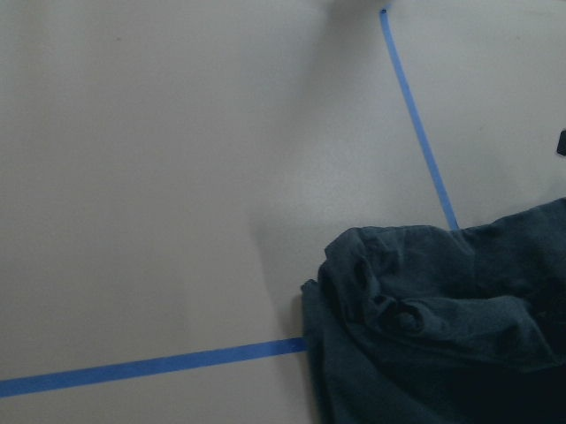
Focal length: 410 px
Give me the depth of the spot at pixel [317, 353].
About 0.311 m from the camera.
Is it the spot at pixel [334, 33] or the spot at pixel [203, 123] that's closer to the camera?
The spot at pixel [203, 123] is in front.
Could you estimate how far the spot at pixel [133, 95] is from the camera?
0.398 m, roughly.
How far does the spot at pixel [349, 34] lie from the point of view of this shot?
Roughly 0.457 m.
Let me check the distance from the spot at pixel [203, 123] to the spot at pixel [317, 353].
About 0.233 m apart.
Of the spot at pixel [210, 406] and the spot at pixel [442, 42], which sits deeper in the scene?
The spot at pixel [442, 42], I'd say.
